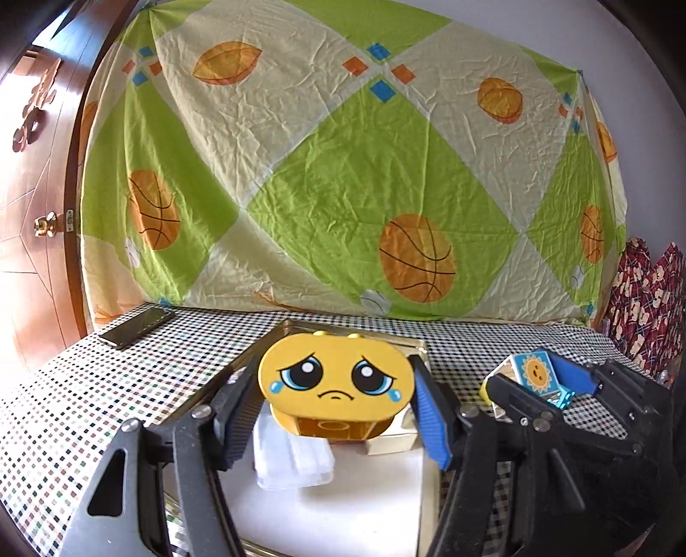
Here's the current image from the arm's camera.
Q: Distance of the surface at <236, 416> from camera < 4.4 centimetres?
A: No
Q: Report the depth value at the yellow sad-face box near <336, 381>. Give it in cm. Digits only.
A: 9.4
Q: camera to the surface at <373, 153> distance pls
Give it in cm. Digits only.
A: 39.4
Q: Report the depth value at the surface at <268, 244>. Give it in cm. Digits only.
A: 45.6
Q: Report the depth value at the surface at <160, 248>. Give it in cm. Digits only.
A: 41.8
